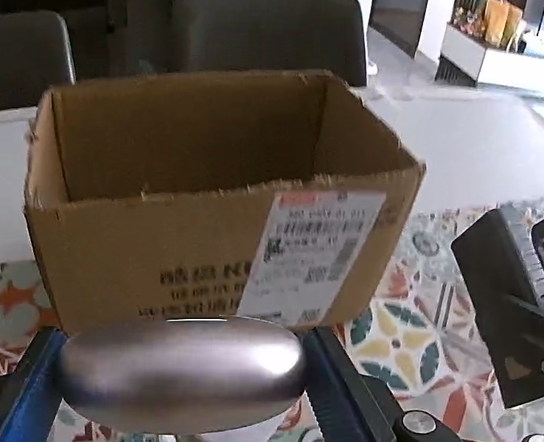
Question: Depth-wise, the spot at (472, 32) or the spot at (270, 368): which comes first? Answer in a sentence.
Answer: For the spot at (472, 32) versus the spot at (270, 368), closer to the camera is the spot at (270, 368).

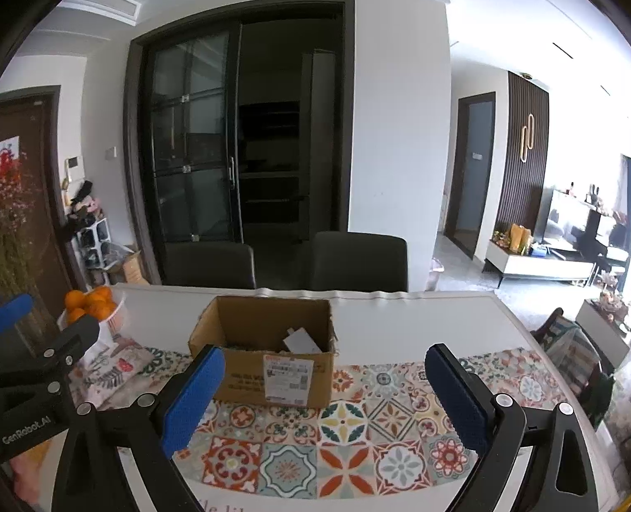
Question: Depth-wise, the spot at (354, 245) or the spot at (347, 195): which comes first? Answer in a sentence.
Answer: For the spot at (354, 245) versus the spot at (347, 195), closer to the camera is the spot at (354, 245).

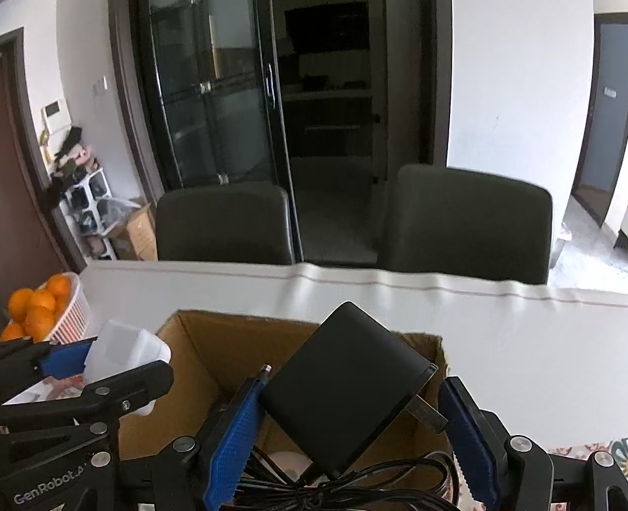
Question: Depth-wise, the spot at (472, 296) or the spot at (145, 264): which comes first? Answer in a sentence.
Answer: For the spot at (472, 296) versus the spot at (145, 264), closer to the camera is the spot at (472, 296).

